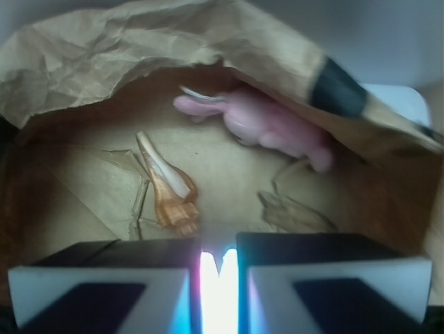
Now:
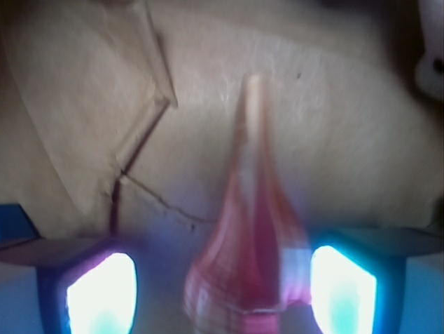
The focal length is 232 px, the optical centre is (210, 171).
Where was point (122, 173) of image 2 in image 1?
[139, 217]
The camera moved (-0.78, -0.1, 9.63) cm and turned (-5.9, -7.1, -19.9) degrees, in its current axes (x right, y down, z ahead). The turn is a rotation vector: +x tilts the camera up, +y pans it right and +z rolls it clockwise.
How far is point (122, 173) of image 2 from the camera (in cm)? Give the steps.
Same point in image 1: (139, 217)
Lens distortion: small
Corrected for the turn = (139, 217) rotated by (5.9, 7.1, 19.9) degrees = (163, 171)
Shift in x = 163 − 122 = 41 px
Pixels from centre = 163 − 210 = -47 px
Depth = (focal length × move right − pixels from centre × move ahead) / shift = (232 × (-0.78) − (-47) × 9.63) / 41 = (-180.96 − (-452.61)) / 41 = 271.65 / 41 = 6.6 cm
